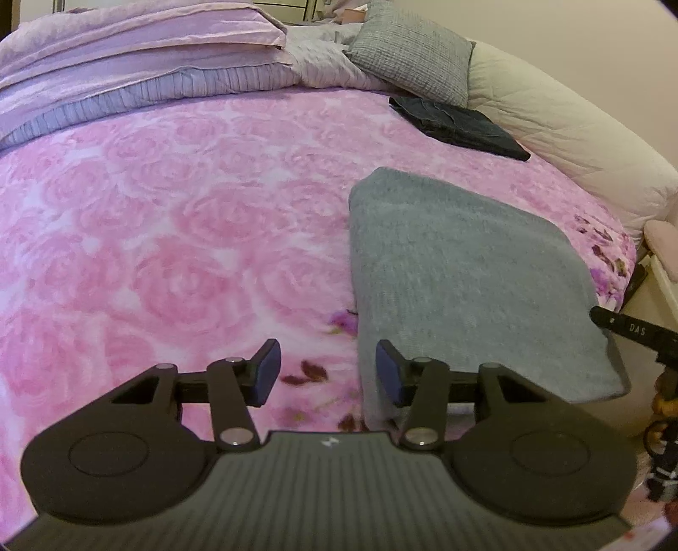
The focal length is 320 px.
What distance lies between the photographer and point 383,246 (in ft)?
0.791

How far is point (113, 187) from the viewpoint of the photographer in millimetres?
316

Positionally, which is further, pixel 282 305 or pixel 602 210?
pixel 602 210

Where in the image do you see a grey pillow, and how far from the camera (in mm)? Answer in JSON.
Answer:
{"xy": [413, 53], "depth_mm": 731}

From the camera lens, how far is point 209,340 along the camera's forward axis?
216 mm

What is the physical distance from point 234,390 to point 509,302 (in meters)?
0.212

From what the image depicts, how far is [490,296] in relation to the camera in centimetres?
21.7

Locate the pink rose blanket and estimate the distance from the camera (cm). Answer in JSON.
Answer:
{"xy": [170, 237], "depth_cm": 27.9}

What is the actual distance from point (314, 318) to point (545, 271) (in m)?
0.222

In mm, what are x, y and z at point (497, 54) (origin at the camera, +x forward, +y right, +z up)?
(810, 558, 779)

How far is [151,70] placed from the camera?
43.9 cm

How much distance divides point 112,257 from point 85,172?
0.209m

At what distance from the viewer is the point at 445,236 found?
0.256 meters

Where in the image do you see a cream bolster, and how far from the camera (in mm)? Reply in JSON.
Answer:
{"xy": [564, 123], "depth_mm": 682}

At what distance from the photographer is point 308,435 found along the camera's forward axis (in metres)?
0.064

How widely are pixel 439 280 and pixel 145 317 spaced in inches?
8.79

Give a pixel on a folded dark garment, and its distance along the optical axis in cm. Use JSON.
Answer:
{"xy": [460, 125], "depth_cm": 66.6}

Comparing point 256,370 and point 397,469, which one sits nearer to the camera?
point 397,469

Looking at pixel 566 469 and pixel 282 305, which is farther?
pixel 282 305

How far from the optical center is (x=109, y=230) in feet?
0.877

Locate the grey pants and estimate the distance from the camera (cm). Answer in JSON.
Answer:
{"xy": [462, 276], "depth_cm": 22.6}

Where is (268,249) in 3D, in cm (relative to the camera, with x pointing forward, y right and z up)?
(29.4, -6.5, 2.5)
